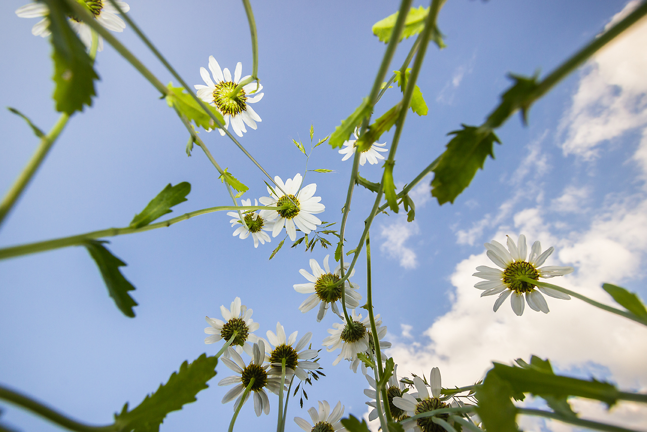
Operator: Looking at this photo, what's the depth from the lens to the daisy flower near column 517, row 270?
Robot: 171 millimeters from the camera.
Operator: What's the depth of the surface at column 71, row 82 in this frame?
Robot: I'd estimate 75 millimeters.
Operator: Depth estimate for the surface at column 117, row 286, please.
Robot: Its depth is about 90 millimeters.
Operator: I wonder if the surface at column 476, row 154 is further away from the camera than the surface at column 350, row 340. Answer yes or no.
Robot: No.
